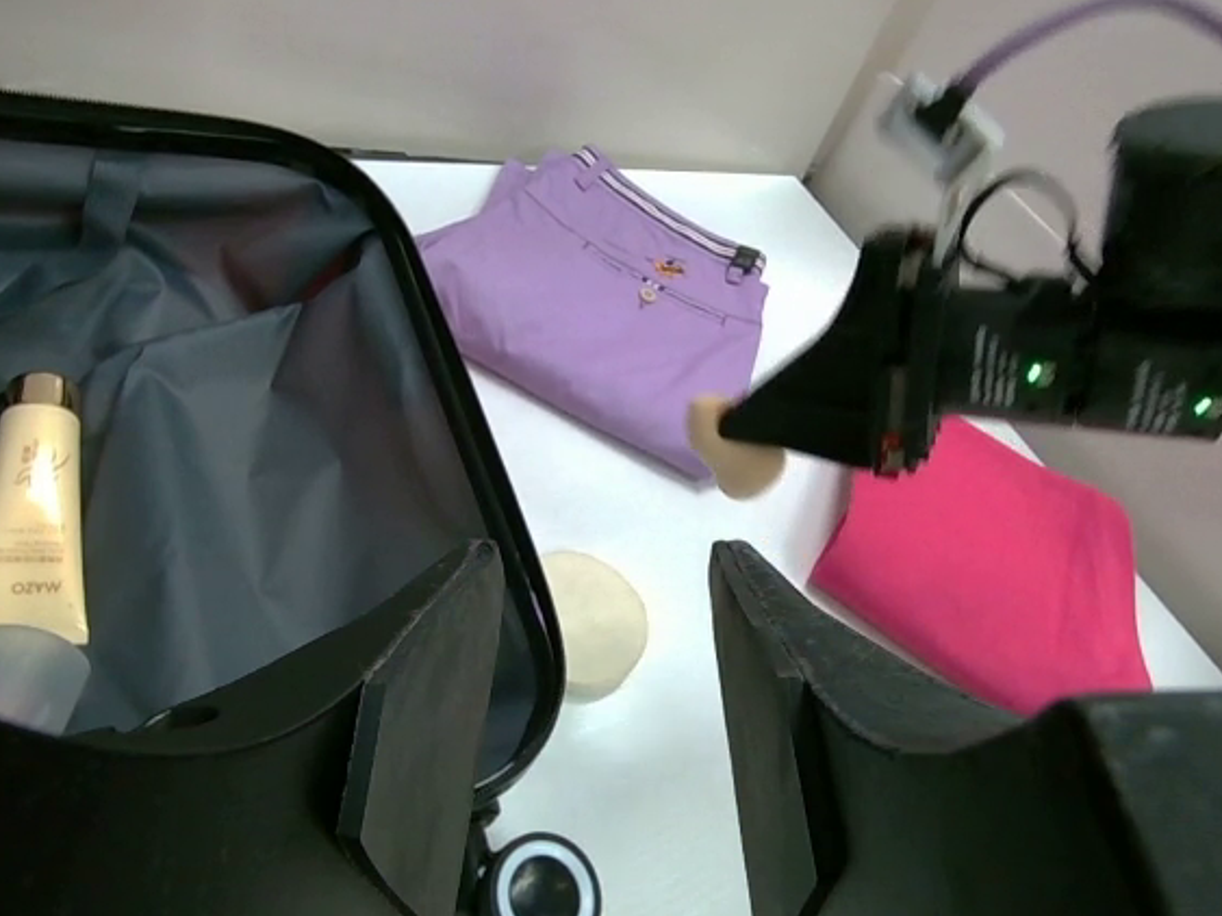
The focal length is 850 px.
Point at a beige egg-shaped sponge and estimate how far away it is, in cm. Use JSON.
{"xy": [747, 469], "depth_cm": 42.2}
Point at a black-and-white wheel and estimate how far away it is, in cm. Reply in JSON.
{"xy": [539, 888], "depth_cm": 36.5}
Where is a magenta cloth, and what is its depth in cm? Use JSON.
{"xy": [984, 558], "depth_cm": 64.3}
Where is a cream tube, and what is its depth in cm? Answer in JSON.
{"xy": [24, 567], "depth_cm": 38.4}
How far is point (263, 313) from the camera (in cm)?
51.7
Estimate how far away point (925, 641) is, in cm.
58.6
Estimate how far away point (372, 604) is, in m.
0.438
